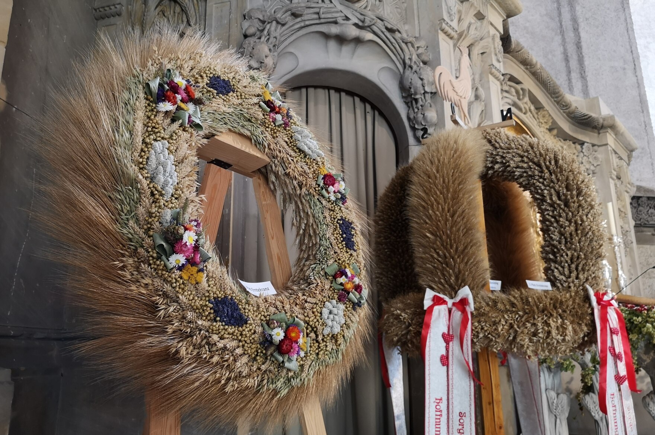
### Guess how far the red and white ribbon at pixel (448, 363) is from the lens.
About 1.8 m.

### Which of the red ribbon bow at pixel (605, 349) or the large harvest wreath at pixel (163, 231) is the shorter distance from the camera?
The large harvest wreath.

### How much distance separates the camera from point (152, 334)?
About 1.3 m.

### Tell me how far it is between the red ribbon bow at pixel (605, 349) and the red and white ribbon at pixel (448, 363).
About 0.5 m.

### If I'm looking through this camera, how far away is point (123, 186)?
About 1.3 m.

### What's the distance to point (98, 119) from the camera position?
About 1.4 m.

### What distance separates point (203, 373) from the camera?
About 1.3 m.

